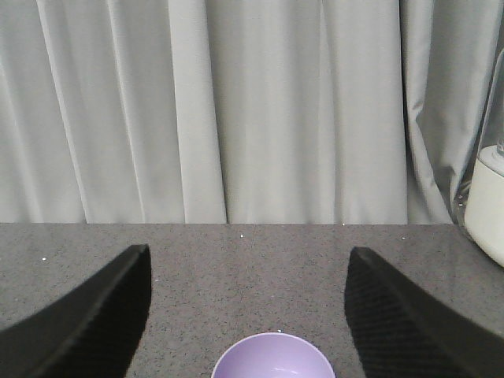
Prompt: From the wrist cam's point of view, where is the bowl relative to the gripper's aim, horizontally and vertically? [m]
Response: Right by 0.02 m / down by 0.31 m

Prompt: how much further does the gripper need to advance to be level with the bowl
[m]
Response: 0.27 m

